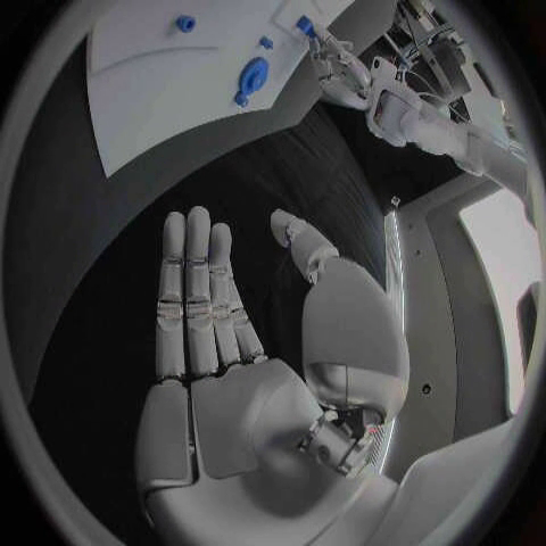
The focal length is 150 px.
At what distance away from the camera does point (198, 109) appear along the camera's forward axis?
0.164 m

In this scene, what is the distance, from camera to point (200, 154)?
270 millimetres

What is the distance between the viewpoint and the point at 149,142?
137 mm

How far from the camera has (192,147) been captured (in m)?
0.229

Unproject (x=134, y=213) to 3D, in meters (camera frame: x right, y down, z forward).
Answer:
(-0.240, -0.085, 0.204)

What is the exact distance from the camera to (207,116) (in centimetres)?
19.2

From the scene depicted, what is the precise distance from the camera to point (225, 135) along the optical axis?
0.291 meters

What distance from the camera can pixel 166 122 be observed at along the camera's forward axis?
0.136 metres

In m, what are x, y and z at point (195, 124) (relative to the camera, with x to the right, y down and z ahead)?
(-0.118, -0.190, 0.185)

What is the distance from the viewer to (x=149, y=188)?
20.2cm

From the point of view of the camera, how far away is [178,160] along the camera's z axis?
22.2cm
